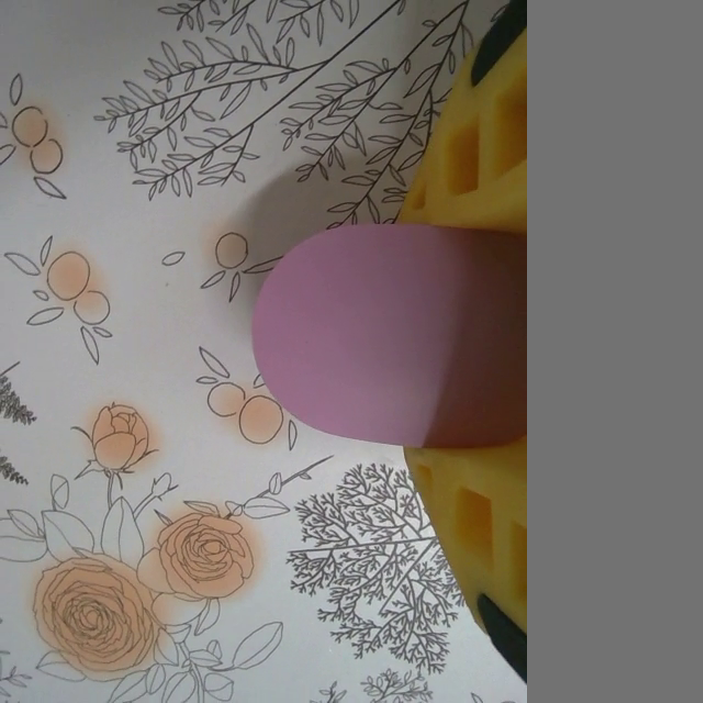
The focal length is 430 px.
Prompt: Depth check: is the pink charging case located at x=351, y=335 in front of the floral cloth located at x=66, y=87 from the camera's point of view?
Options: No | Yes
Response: Yes

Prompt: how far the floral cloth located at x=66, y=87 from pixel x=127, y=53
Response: 17 millimeters

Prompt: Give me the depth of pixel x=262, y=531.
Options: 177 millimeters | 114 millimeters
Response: 114 millimeters

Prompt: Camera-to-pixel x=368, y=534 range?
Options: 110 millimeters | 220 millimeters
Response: 110 millimeters

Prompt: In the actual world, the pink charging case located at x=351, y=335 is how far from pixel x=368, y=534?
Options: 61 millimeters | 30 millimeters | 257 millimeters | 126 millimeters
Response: 61 millimeters

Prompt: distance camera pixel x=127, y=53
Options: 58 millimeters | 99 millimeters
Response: 99 millimeters

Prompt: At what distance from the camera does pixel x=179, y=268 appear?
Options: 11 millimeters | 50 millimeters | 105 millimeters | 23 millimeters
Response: 105 millimeters

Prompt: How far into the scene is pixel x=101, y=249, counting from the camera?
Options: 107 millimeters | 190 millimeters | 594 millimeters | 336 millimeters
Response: 107 millimeters

